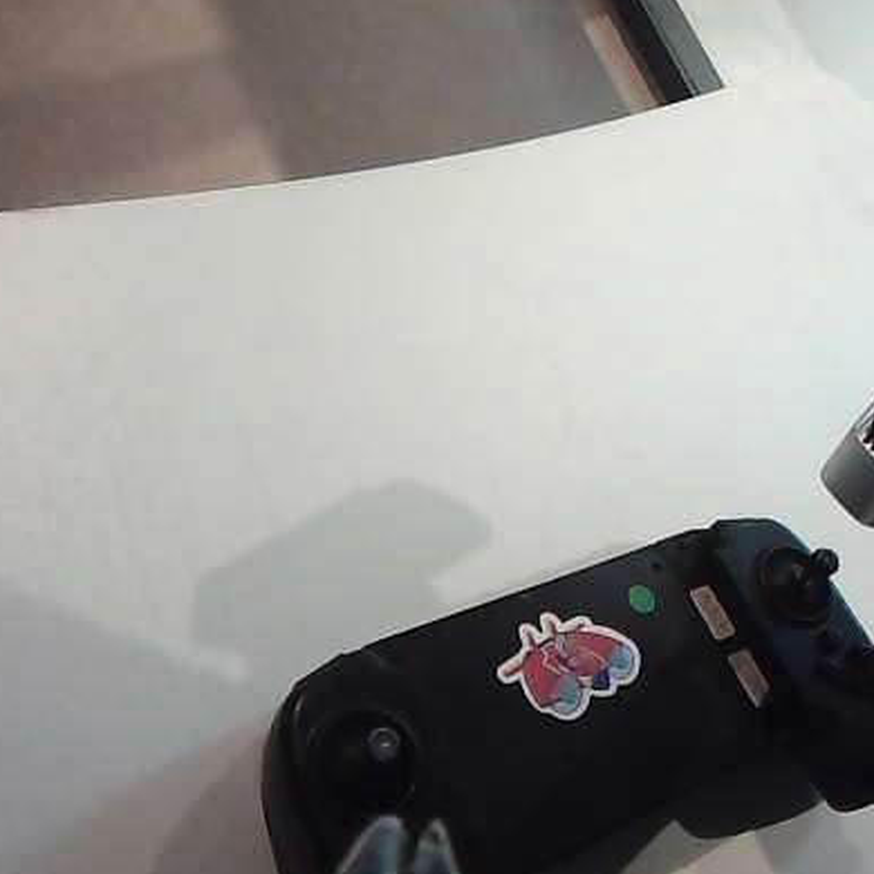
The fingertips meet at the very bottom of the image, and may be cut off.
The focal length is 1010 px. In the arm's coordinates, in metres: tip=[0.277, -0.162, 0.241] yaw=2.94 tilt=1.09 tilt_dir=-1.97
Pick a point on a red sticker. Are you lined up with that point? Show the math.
Red sticker: pixel (568, 662)
Spot straight below the gripper: below the picture
Error right in the picture ~ 0.106 m
Error up in the picture ~ 0.100 m
Picture right, in the arm's axes = (cos(yaw), sin(yaw)) = (cos(2.94), sin(2.94)) = (-0.980, 0.200)
Picture up, in the arm's axes = (-sin(yaw), cos(yaw)) = (-0.200, -0.980)
Move = error right * picture right + error up * picture up = 0.106 * (-0.980, 0.200) + 0.100 * (-0.200, -0.980) = (-0.124, -0.077) m
Target = tip + move = (0.277, -0.162) + (-0.124, -0.077) = (0.153, -0.239) m
Length of the move = sqrt((-0.124)**2 + (-0.077)**2) = 0.146 m
Lined up (within 0.02 m)? 0.146 >= 0.02, so no
